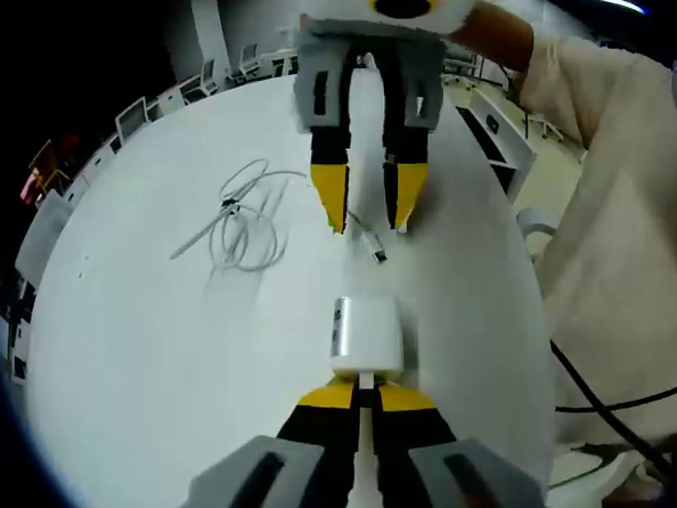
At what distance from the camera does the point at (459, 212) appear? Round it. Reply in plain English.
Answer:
The estimated depth of the point at (459, 212) from the camera is 19 cm.
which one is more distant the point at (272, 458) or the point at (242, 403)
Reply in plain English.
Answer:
Between the point at (272, 458) and the point at (242, 403), the more distant from the lens is the point at (242, 403).
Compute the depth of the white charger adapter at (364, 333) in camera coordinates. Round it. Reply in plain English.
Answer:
The distance from the camera to the white charger adapter at (364, 333) is 10 cm.
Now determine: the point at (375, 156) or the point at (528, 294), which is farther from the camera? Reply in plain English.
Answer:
Out of the point at (375, 156) and the point at (528, 294), the one further from the camera is the point at (375, 156).
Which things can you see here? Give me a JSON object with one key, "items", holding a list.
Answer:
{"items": ["white table", "coiled white cable", "white block-shaped item", "two grippers with yellow tips", "black cord", "chairs", "person's arm in a light sleeve"]}
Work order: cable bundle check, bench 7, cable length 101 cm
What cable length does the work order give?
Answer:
101 cm
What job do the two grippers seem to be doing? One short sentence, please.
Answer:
They seem to be handling a white cable and a white charger-like block, perhaps to plug them together.
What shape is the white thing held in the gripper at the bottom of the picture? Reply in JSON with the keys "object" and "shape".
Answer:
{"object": "white item in the lower gripper", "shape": "block with rounded edges"}
